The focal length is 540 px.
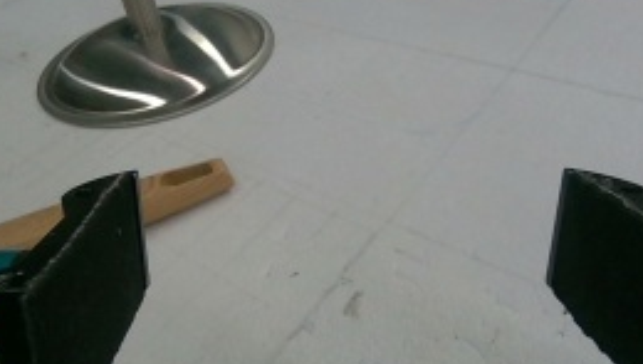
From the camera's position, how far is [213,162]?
0.753 ft

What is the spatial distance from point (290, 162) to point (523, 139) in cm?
10.2

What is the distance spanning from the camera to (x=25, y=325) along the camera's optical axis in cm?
6.0

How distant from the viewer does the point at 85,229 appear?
0.246 feet

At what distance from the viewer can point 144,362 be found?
174mm

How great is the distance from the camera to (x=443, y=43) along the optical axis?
309 millimetres

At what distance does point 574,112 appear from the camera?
0.249 metres

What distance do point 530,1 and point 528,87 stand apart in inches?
3.87

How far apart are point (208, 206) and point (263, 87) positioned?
0.092 meters

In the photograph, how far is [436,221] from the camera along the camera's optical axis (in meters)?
0.208

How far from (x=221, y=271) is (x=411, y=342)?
74 millimetres

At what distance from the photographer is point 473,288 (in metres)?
0.184

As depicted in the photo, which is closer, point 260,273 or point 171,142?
point 260,273

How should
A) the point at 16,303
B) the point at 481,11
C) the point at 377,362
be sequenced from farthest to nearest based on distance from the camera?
the point at 481,11 → the point at 377,362 → the point at 16,303

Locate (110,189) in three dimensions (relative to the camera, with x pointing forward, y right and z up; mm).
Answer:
(85, -34, -1)

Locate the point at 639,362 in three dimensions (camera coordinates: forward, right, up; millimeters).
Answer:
(79, 45, -26)

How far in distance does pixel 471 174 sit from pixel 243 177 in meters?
0.097

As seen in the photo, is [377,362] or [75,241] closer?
[75,241]

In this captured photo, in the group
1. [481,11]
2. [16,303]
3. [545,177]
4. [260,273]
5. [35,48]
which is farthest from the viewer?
[35,48]

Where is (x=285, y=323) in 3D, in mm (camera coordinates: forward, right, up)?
(181, -12, -47)

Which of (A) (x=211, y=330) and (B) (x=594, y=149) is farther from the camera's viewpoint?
(B) (x=594, y=149)

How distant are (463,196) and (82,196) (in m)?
0.163

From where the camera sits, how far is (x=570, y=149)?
0.232 metres
